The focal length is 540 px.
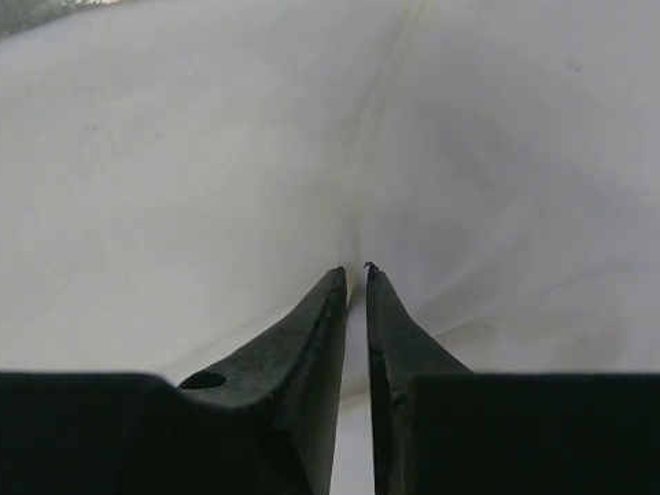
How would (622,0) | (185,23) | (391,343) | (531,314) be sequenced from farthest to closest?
(531,314) → (622,0) → (185,23) → (391,343)

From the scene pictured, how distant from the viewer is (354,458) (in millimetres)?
215

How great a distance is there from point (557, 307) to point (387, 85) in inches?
4.57

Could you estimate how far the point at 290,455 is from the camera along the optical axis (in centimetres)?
8.5

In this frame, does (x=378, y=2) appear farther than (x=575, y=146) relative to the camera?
No

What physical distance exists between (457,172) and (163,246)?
0.331 feet

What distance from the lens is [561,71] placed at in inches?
7.11

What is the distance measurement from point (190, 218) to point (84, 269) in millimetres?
35

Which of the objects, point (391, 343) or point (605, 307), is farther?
point (605, 307)

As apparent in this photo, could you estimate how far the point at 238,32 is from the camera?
157 mm

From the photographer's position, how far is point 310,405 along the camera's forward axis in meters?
0.104

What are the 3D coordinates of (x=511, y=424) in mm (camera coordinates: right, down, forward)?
(11, 11, 32)

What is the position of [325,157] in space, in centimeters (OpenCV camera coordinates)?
(-0.1, -3.0, 17.5)

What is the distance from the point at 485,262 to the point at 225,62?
0.115m

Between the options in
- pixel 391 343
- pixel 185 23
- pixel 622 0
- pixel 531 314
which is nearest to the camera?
pixel 391 343

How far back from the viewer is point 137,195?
0.168 m

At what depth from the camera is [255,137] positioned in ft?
0.554

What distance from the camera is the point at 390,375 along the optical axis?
80 mm

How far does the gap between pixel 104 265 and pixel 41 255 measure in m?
0.018

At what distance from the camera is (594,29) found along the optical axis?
0.177 meters

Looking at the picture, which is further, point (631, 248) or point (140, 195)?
point (631, 248)

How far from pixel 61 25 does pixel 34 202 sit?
51mm

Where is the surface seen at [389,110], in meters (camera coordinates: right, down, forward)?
(0.019, -0.045, 0.174)
